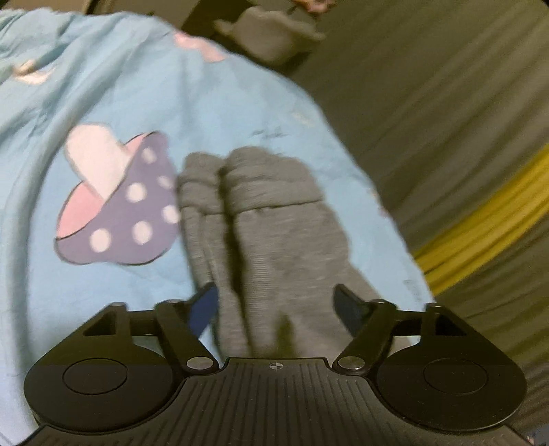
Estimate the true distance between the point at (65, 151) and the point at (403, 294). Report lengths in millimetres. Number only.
512

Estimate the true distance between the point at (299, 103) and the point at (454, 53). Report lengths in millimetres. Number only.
970

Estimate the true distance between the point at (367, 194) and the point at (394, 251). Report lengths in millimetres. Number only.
125

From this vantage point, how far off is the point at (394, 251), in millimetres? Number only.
456

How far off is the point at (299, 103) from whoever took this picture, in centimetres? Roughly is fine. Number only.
49

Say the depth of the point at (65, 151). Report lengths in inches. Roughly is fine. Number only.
6

